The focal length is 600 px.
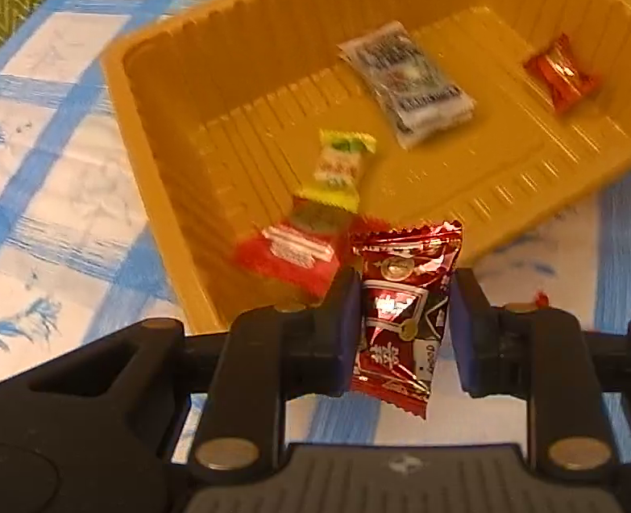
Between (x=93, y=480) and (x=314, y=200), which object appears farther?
(x=314, y=200)

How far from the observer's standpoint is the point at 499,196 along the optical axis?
297 millimetres

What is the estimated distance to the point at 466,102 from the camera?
0.31 metres

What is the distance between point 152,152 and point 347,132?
4.26 inches

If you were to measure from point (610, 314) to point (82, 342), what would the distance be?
0.26 metres

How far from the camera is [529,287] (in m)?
0.27

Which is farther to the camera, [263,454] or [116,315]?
[116,315]

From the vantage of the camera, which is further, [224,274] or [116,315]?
[116,315]

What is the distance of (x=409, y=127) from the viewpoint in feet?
1.00

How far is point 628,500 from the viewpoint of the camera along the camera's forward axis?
0.06 meters

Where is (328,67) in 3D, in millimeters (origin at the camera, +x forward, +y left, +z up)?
(364, -7, 118)

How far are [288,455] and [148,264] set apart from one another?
0.26 meters

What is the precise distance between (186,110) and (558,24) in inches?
9.10

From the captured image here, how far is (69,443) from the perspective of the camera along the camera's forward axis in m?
0.07

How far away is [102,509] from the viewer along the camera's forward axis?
2.26 inches

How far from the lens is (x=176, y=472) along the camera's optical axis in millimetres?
66

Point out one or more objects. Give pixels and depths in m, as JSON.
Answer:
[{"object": "dark-red candy packet", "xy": [402, 307], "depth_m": 0.151}]

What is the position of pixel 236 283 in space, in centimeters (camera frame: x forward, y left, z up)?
(25.9, 3.4, -1.2)
